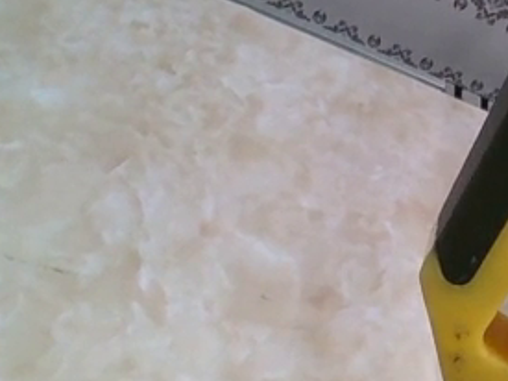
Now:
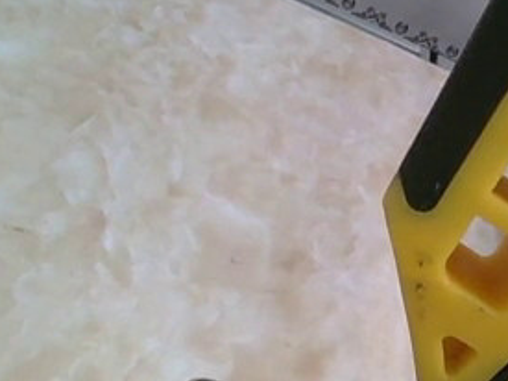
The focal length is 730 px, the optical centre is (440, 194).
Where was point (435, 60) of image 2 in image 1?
[459, 94]
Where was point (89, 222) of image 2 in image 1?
[125, 262]
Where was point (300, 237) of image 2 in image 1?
[329, 273]
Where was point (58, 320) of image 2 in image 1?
[95, 359]
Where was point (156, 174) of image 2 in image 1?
[188, 214]
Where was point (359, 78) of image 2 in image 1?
[385, 115]
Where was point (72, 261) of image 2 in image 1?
[109, 300]
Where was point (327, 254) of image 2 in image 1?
[356, 289]
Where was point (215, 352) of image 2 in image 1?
out of view
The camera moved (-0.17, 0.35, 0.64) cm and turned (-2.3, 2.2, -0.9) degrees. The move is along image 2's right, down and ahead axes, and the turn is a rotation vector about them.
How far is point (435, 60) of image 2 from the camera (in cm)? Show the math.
Same point in image 1: (459, 94)
Lens distortion: small
Corrected for the turn = (459, 94) rotated by (2.3, -2.2, 0.9) degrees = (433, 64)
Disparity in y = 64 - 60 = 4 px, too small to triangulate
Depth by eye ≈ 72.0 cm
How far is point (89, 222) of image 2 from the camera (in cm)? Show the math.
Same point in image 1: (125, 262)
Lens distortion: small
Corrected for the turn = (125, 262) rotated by (2.3, -2.2, 0.9) degrees = (91, 228)
Disparity in y = 228 - 222 = 6 px, too small to triangulate
Depth by eye ≈ 40.2 cm
